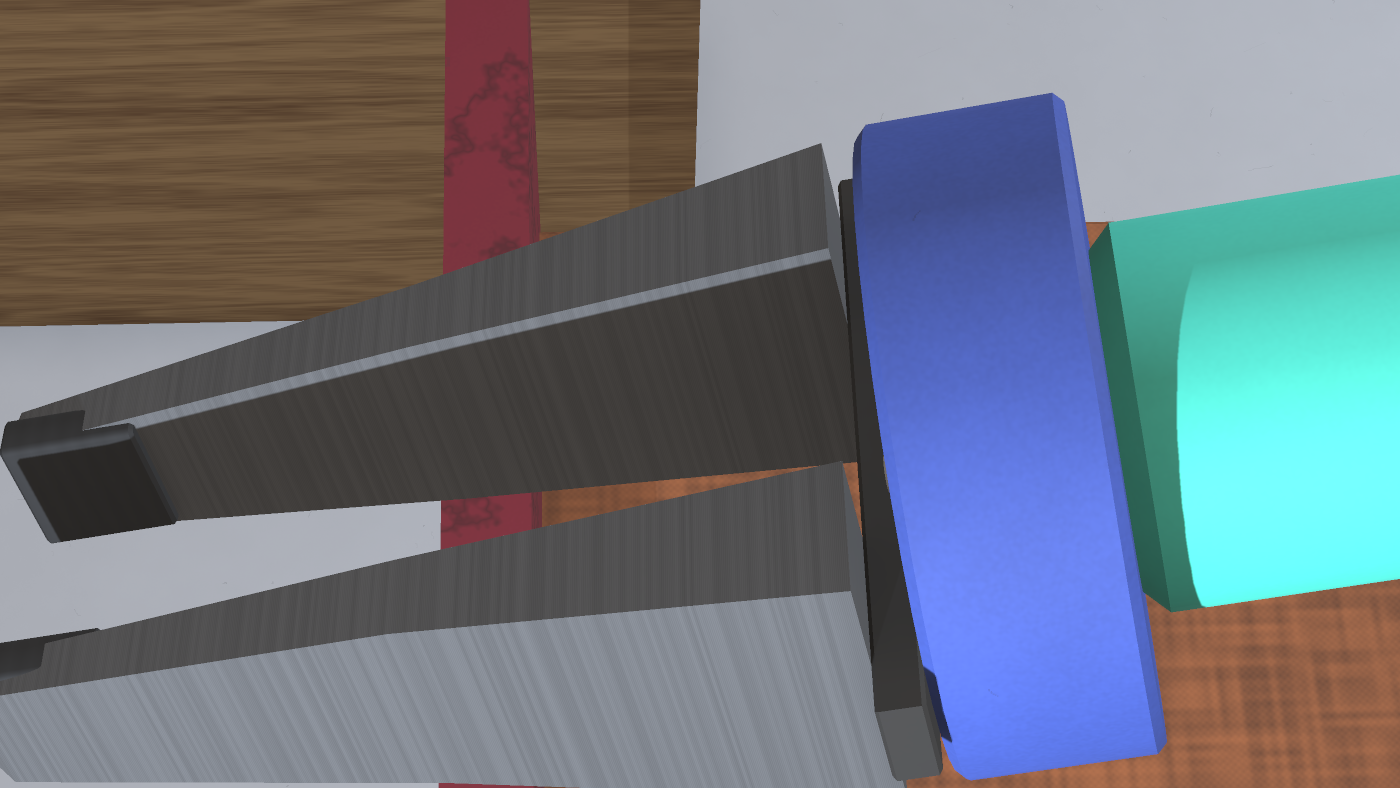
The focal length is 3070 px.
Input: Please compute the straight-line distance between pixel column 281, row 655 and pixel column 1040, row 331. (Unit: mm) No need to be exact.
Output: ~99 millimetres
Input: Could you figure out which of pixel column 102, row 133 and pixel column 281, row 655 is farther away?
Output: Pixel column 102, row 133
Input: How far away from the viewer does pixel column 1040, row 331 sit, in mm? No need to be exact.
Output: ~343 millimetres
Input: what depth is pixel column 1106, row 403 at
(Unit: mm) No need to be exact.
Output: ~341 millimetres
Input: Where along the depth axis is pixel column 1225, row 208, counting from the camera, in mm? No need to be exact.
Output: ~372 millimetres
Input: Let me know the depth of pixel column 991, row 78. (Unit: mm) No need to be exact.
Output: ~1909 millimetres
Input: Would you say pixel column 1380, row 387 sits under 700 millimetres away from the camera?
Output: Yes
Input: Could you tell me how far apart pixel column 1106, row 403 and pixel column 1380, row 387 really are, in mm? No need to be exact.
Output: ~35 millimetres
